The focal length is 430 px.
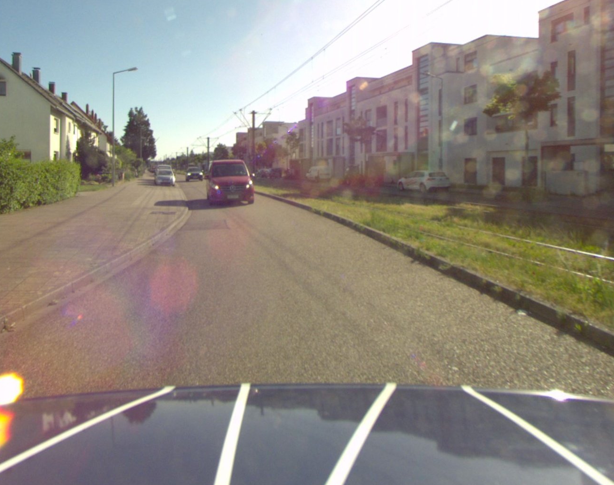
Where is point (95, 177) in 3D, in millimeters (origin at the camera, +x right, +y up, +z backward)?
(-18060, 5449, -33993)

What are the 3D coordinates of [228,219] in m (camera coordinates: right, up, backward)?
(-2.57, 0.74, -13.45)

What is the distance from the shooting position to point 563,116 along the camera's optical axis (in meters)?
28.2

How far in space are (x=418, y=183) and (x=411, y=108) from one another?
1703 cm

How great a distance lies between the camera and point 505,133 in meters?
34.7

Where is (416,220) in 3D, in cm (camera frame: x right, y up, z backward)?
(322, 75, -1387)

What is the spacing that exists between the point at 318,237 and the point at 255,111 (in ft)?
111

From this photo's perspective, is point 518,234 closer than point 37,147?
Yes

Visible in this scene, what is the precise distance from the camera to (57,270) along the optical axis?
6.39 m

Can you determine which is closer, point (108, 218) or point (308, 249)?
point (308, 249)

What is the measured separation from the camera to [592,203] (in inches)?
825

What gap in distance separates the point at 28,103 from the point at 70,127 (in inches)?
232

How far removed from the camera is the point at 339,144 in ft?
201

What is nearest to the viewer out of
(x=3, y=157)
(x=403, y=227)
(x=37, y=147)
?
(x=403, y=227)

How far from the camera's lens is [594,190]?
88.2 feet

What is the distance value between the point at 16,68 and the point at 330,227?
34.8m

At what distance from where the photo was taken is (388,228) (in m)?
10.5

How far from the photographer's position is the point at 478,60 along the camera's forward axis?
3638cm

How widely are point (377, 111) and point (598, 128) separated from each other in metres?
26.7

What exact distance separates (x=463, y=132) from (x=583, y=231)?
29482 mm

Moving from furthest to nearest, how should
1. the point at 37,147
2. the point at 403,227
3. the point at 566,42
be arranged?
the point at 37,147 → the point at 566,42 → the point at 403,227

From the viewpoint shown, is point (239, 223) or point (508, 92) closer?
point (239, 223)

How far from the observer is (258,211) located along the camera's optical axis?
16.1m
